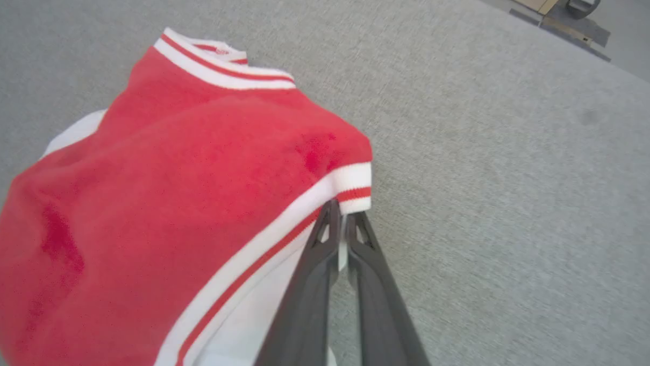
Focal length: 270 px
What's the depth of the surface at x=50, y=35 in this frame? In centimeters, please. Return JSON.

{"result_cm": 20.6}

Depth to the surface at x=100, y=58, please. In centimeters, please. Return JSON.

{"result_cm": 19.8}

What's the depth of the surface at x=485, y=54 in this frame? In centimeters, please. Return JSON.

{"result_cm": 19.1}

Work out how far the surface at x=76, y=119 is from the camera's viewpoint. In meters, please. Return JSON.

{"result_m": 0.189}

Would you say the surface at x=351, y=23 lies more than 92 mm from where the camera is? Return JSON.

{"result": true}

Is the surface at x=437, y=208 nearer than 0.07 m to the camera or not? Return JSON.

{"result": false}

